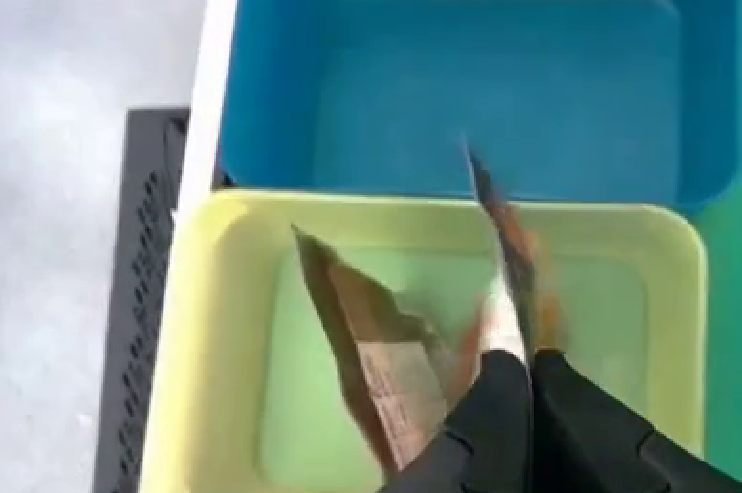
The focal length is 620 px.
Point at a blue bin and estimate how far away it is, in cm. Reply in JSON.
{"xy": [524, 39], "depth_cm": 28.8}
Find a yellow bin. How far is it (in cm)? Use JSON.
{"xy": [253, 438], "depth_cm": 26.3}
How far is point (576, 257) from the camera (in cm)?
26.7
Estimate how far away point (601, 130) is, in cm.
27.8
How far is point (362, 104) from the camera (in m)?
0.294
